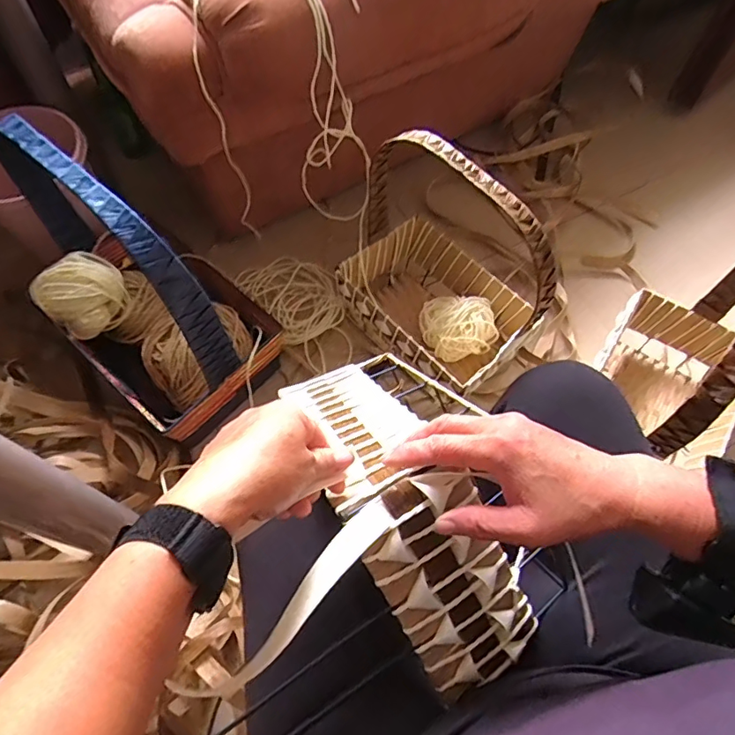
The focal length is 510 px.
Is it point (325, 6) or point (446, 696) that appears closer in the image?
point (446, 696)

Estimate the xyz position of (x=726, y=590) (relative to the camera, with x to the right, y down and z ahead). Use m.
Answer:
(0.223, 0.138, 0.320)

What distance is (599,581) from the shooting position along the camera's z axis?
1.470 feet

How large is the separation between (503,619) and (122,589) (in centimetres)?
31.5

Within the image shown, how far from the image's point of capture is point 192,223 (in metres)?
1.30

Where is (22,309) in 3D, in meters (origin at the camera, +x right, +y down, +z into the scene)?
(-0.751, -0.126, 1.118)

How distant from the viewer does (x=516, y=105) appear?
143.9 cm

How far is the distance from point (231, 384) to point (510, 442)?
2.210ft

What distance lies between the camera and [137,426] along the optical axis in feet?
3.10

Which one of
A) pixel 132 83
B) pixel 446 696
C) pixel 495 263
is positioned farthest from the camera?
pixel 495 263

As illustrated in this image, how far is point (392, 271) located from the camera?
116.6cm

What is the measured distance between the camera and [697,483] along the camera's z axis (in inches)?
12.40

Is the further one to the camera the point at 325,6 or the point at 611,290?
the point at 611,290

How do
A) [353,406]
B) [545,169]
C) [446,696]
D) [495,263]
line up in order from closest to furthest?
[446,696] < [353,406] < [495,263] < [545,169]

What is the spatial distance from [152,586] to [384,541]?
0.18m

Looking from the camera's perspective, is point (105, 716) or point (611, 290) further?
point (611, 290)

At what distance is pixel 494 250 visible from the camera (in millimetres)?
1243

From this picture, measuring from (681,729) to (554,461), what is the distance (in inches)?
5.43

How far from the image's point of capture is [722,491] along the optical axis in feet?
1.02

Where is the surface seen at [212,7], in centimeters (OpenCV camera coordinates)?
(-21.9, -50.9, 72.7)

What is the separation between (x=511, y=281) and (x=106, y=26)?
2.998ft

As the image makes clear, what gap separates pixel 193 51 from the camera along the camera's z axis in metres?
0.74

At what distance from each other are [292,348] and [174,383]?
235 millimetres
